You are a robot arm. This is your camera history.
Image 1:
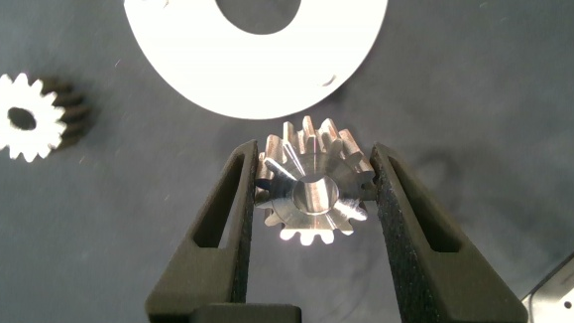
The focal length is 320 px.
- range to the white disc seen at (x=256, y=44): 173 millimeters
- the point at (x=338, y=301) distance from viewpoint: 228 millimeters
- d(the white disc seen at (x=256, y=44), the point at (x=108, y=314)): 206 millimeters
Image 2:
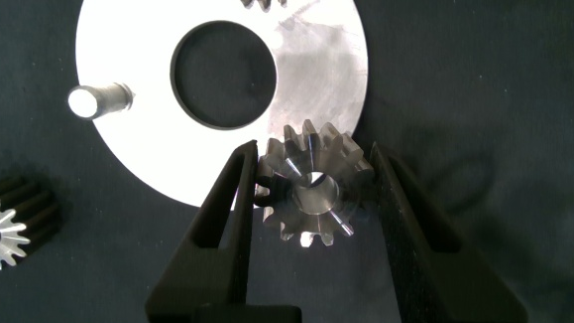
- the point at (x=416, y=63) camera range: 156 millimeters
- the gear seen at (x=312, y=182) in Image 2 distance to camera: 111 millimeters
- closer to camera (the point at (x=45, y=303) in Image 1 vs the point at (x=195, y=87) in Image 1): the point at (x=195, y=87) in Image 1
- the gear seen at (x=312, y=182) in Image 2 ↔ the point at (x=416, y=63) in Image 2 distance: 89 millimeters
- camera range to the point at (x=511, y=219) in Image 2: 182 millimeters
